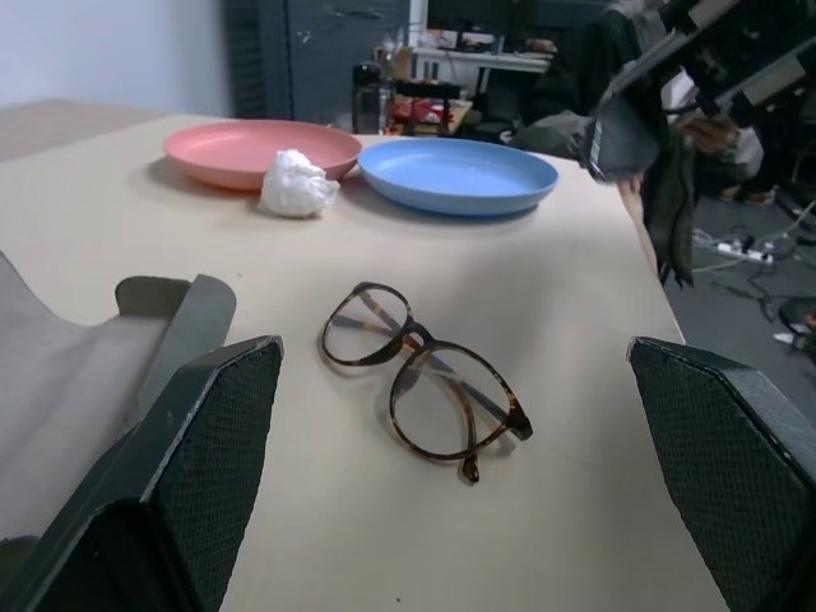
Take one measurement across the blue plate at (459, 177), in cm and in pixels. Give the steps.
Real size ~ 19.0 cm
Edges: (363, 171), (556, 183)
Size in the image = sqrt((556 - 363)**2 + (183 - 171)**2) = 193 px
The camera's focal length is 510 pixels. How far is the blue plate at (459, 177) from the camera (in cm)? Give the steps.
Depth = focal length * real size / size in the image = 510 * 19.0 / 193 = 50.2 cm
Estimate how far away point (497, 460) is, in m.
0.206
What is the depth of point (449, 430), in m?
0.219
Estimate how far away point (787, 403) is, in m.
0.069
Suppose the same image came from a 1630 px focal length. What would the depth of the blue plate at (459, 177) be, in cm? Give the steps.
Depth = focal length * real size / size in the image = 1630 * 19.0 / 193 = 160.5 cm
